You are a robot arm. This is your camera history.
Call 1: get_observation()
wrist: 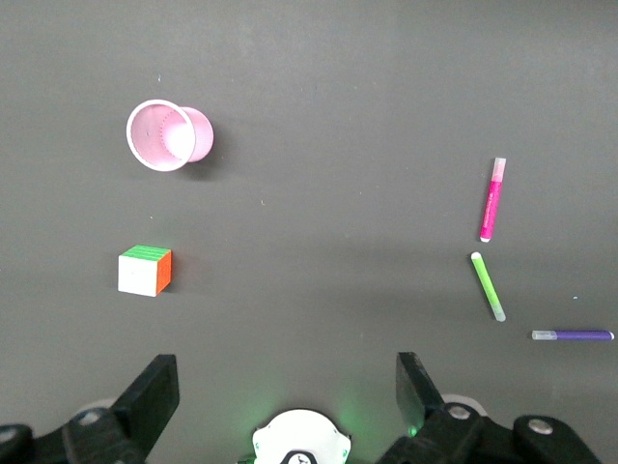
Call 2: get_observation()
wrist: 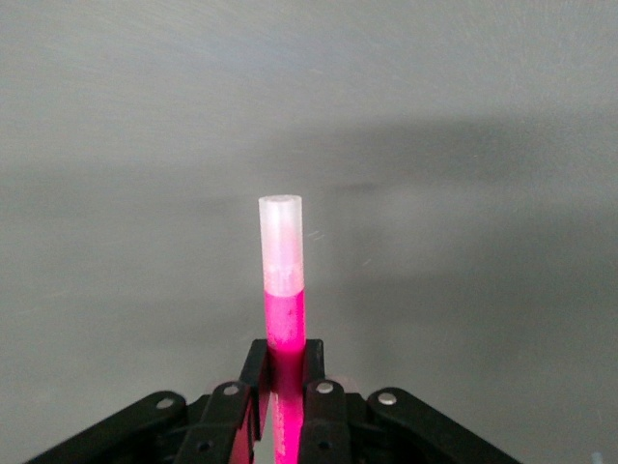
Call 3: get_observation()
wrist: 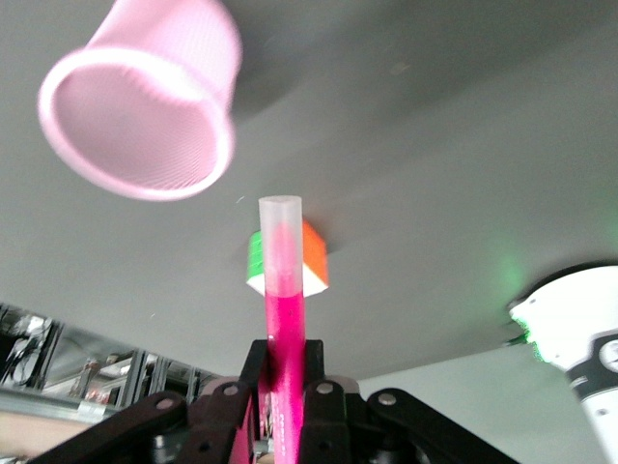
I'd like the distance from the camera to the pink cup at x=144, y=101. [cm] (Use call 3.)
Depth: 24.9 centimeters.
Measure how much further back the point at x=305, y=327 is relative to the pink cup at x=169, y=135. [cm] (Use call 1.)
Something like 8.9 centimeters.
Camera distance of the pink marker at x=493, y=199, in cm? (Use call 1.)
57.9 centimeters or so.
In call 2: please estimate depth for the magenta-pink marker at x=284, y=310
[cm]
Somewhere near 14.1 centimeters.
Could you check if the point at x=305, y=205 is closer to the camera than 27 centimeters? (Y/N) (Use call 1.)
N
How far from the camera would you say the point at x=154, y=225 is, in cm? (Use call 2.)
Roughly 21.4 centimeters from the viewpoint.
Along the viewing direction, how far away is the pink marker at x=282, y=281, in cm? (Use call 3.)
14.0 centimeters or so.
